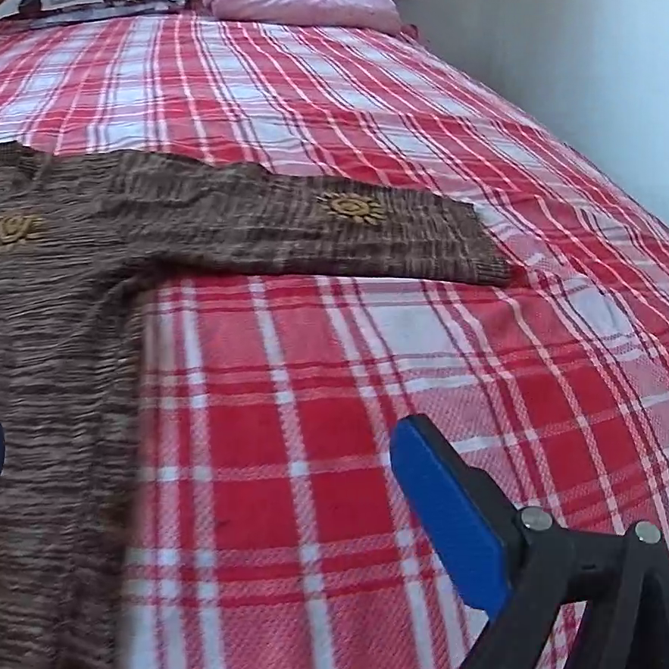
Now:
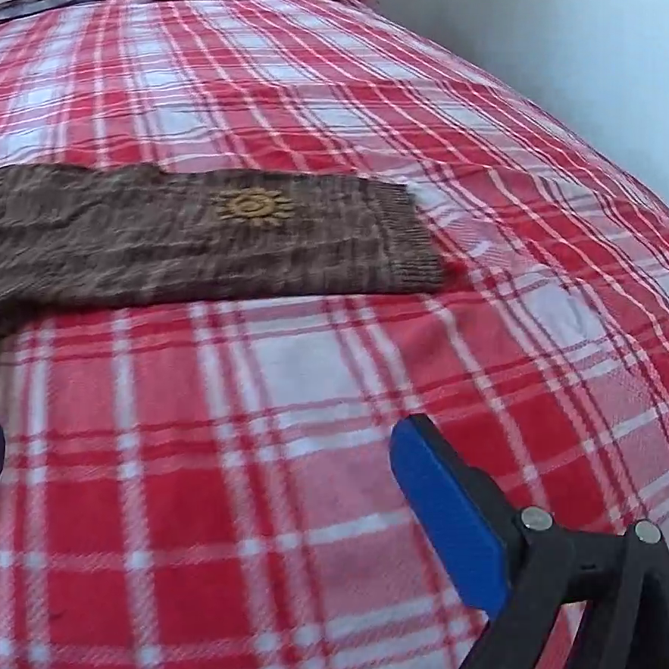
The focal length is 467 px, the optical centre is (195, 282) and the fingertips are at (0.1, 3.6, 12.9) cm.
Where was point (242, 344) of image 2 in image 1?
[362, 309]
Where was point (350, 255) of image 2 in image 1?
[435, 252]
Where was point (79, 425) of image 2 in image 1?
[234, 362]
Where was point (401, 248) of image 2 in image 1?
[475, 251]
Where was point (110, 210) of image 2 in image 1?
[228, 197]
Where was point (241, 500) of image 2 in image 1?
[377, 421]
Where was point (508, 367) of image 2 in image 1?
[561, 344]
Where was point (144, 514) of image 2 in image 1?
[299, 432]
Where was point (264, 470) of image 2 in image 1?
[392, 400]
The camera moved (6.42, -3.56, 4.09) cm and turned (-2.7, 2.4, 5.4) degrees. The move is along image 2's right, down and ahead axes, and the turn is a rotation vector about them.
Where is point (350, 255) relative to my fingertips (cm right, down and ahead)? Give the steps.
Same point in image 1: (435, 252)
Lens distortion: too large to triangulate
Estimated depth: about 26.8 cm
Right of the camera: about 9.3 cm
Down from the camera: about -1.6 cm
From the fingertips = (right, down, depth) - fingertips = (9.3, -1.6, 26.8) - (0.1, 3.6, 12.9) = (9.2, -5.2, 13.9) cm
Would closing now pinch that exact spot? no
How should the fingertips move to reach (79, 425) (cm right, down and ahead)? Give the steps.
Same point in image 1: (234, 362)
Lens distortion: small
Corrected for the turn = (234, 362) rotated by (2.7, -2.4, -5.4) degrees = (220, 336)
Shift in x = 220 - 79 = 141 px
Pixels from centre = 220 - 195 = 25 px
Depth = (focal length * move right - pixels from centre * move ahead) / shift = (467 * 6.42 - 25 * 4.09) / 141 = (2998.14 - 102.25) / 141 = 2895.89 / 141 = 20.5 cm
Right of the camera: about -5.4 cm
Down from the camera: about 6.7 cm
From the fingertips = (right, down, depth) - fingertips = (-5.4, 6.7, 20.5) - (0.1, 3.6, 12.9) = (-5.5, 3.1, 7.6) cm
Would closing now pinch that exact spot? no
